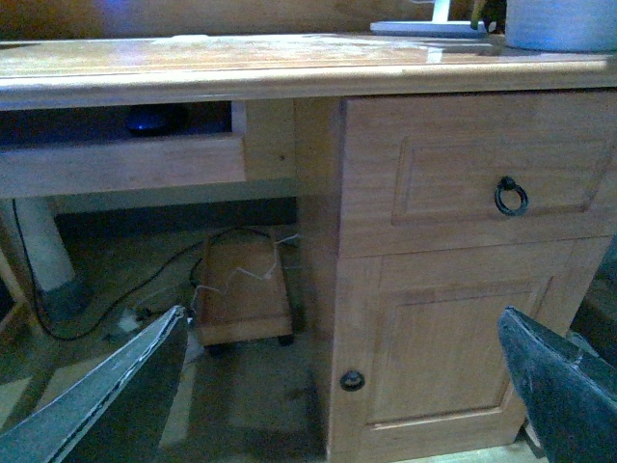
required lateral move for the mouse at column 155, row 118	Left.
jaw tip to the drawer at column 511, row 196 distance	450 millimeters.
the mouse at column 155, row 118 forward separation from the fingertips along the gripper's axis	307 millimeters.
